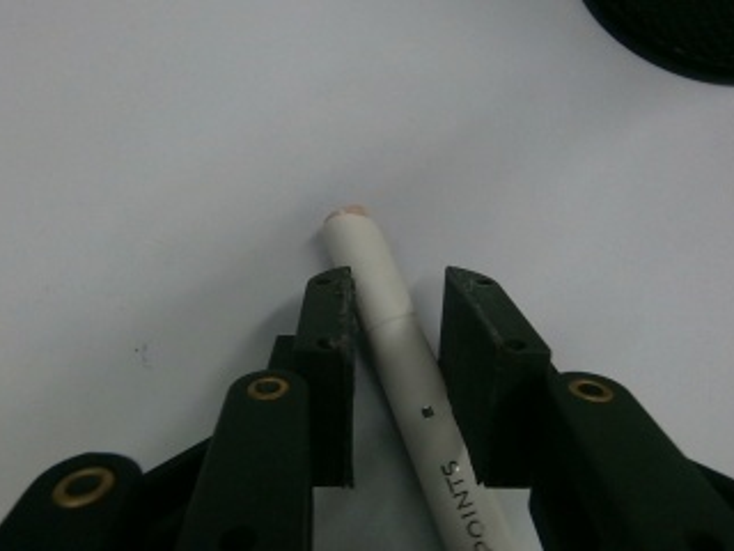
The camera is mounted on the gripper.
When you look at this picture and think about how far things are from the camera, which would you say is nearer, the spot at pixel (615, 437) or the spot at pixel (12, 382)? Tell me briefly. Answer: Going with the spot at pixel (615, 437).
hey which is further back, the spot at pixel (363, 125) or the spot at pixel (489, 317)
Tell me briefly. Answer: The farther one is the spot at pixel (363, 125).
Estimate depth: the spot at pixel (588, 306). Report lengths in metres. Tell me briefly. Answer: It's roughly 0.120 m from the lens.
If I'm looking through this camera, how far away is the spot at pixel (487, 228), in metres? Tell me briefly. Answer: Depth: 0.126 m.
The spot at pixel (375, 154) is how far from the camera, in metres? Tell me briefly. Answer: About 0.132 m.
